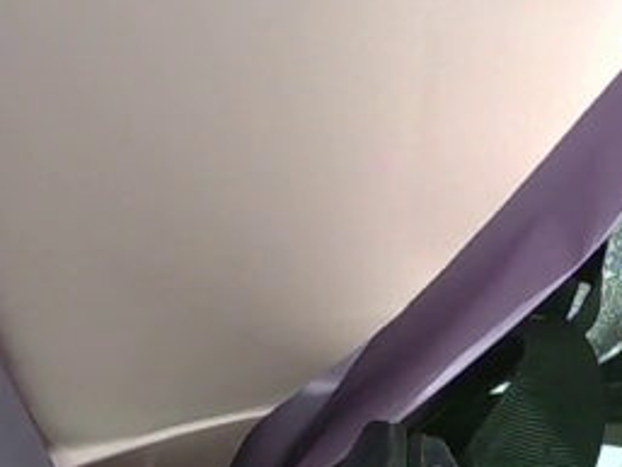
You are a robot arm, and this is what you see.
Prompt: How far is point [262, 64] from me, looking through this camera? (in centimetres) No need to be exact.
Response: 16

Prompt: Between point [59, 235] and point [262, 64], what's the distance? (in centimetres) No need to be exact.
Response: 4

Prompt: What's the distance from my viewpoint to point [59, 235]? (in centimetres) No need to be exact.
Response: 16

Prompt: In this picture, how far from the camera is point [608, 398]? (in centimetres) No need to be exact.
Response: 20

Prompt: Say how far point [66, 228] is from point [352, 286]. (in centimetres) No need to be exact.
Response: 7

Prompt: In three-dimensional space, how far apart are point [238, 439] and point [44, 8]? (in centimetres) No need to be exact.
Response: 11

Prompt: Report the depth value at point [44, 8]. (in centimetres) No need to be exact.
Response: 14

